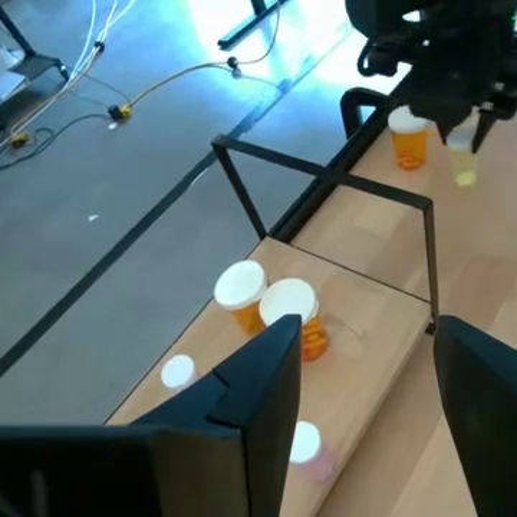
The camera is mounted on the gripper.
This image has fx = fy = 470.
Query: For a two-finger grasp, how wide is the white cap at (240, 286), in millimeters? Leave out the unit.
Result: 45
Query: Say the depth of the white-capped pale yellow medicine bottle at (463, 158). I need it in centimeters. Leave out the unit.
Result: 49.7
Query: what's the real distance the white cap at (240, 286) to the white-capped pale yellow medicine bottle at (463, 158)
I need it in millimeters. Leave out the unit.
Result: 280
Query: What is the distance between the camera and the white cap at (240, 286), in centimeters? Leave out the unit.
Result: 37.8
